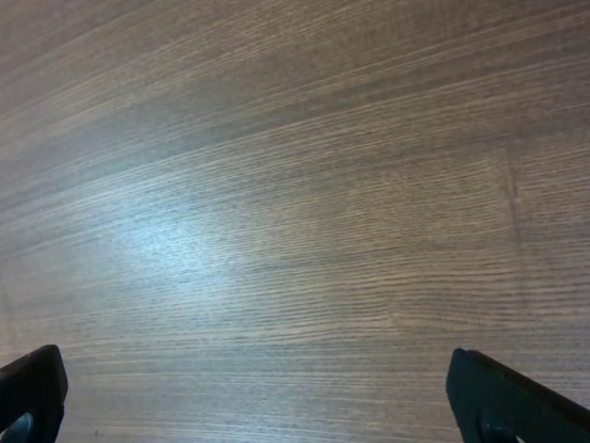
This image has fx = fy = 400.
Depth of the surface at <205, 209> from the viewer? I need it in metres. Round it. 0.30 metres
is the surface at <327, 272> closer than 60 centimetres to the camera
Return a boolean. true
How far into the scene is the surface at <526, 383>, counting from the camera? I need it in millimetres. 77 millimetres
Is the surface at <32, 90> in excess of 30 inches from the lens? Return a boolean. false
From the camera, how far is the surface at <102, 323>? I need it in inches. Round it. 13 inches
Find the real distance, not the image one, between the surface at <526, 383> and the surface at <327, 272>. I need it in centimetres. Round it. 19 centimetres
